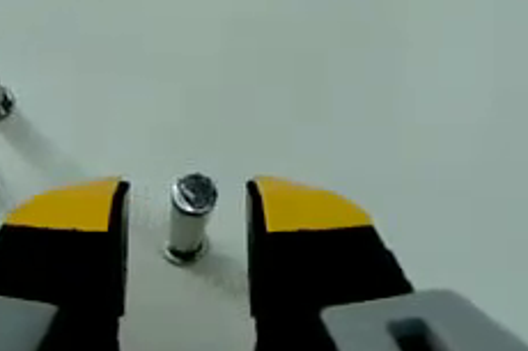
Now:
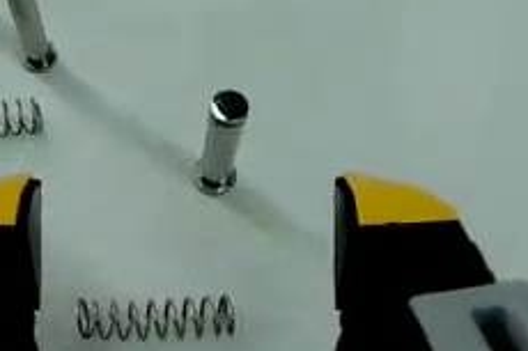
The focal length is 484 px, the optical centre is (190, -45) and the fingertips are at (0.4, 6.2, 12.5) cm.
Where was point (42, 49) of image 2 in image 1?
out of view
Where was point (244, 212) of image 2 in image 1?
[215, 280]
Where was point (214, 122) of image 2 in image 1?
[179, 211]
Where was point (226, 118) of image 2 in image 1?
[192, 207]
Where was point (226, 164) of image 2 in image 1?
[194, 237]
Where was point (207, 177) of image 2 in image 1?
[175, 248]
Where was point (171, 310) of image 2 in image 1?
out of view
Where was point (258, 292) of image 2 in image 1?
out of view
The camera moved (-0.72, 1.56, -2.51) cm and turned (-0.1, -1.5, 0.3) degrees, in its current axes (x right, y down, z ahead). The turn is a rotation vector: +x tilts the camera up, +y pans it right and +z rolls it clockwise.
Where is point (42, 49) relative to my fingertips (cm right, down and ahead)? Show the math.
Same point in image 1: out of view, so can't triangulate
Depth by eye ≈ 20.3 cm
Right of the camera ≈ -6.5 cm
Down from the camera ≈ 4.1 cm
Offset = (right, down, depth) - fingertips = (-6.5, 4.1, 20.3) - (0.4, 6.2, 12.5) = (-6.9, -2.1, 7.8) cm
Would closing now pinch that exact spot? no
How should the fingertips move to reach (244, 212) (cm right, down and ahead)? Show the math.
Same point in image 1: (215, 280)
Lens distortion: too large to triangulate
Depth by eye ≈ 16.4 cm
Right of the camera ≈ 2.0 cm
Down from the camera ≈ 9.7 cm
Offset = (right, down, depth) - fingertips = (2.0, 9.7, 16.4) - (0.4, 6.2, 12.5) = (1.6, 3.5, 3.9) cm
Would closing now pinch that exact spot? no
